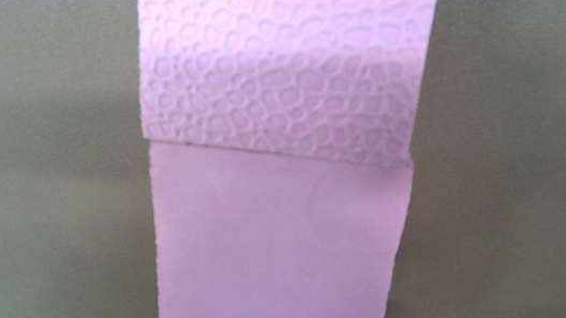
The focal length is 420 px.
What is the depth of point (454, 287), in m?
0.165
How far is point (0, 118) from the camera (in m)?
0.165
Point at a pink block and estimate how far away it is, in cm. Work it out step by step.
Location: (278, 245)
Opposite edges: (157, 245), (393, 266)
Span in the image = √((393 - 157)² + (266 - 245)²) = 237 px
Actual span ≈ 6.2 cm
Distance = focal length × actual span / span in the image = 420 × 6.2 / 237 = 11.0 cm
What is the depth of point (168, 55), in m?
0.090
